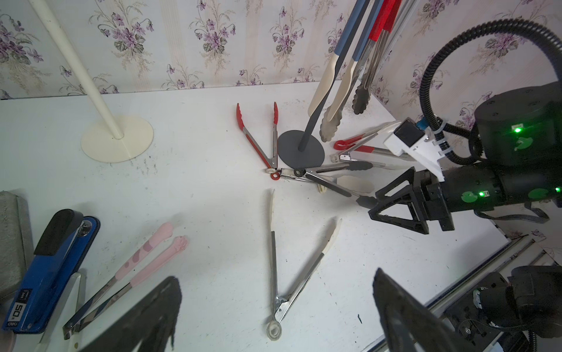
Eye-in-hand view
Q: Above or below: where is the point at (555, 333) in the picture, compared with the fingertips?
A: The point at (555, 333) appears below the fingertips in the picture.
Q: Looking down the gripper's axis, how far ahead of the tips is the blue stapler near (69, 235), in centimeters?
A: 16.5 cm ahead.
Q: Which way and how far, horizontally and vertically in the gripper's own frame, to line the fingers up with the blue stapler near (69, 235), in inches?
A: You'd move 12.5 in to the left and 4.9 in down.
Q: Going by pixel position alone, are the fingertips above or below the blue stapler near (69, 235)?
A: The fingertips appear below the blue stapler near (69, 235) in the image.
